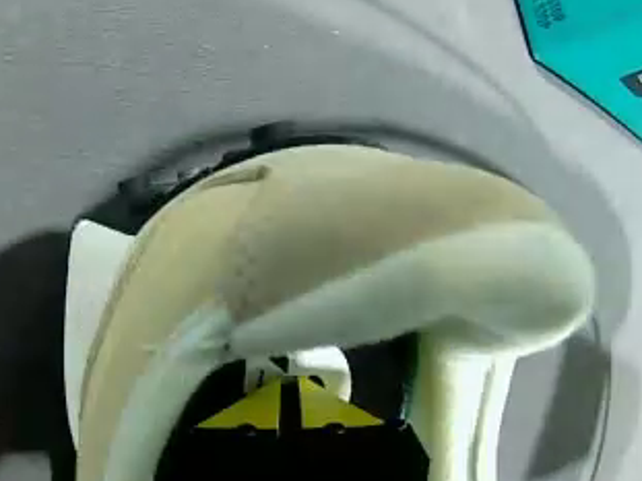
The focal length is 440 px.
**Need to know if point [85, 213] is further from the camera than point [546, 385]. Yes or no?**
no

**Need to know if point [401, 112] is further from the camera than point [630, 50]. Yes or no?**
no

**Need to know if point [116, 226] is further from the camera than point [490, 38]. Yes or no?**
no

